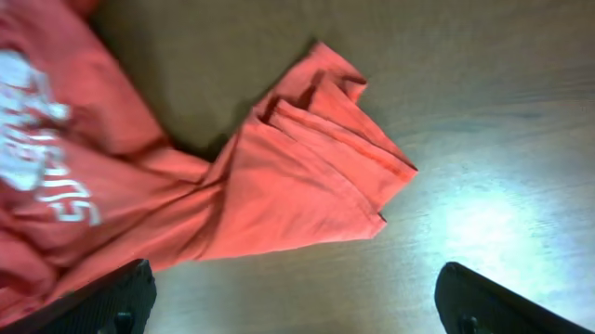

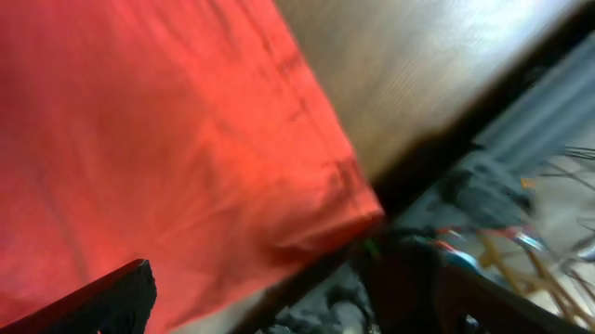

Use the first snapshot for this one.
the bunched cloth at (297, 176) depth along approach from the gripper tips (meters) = 0.181
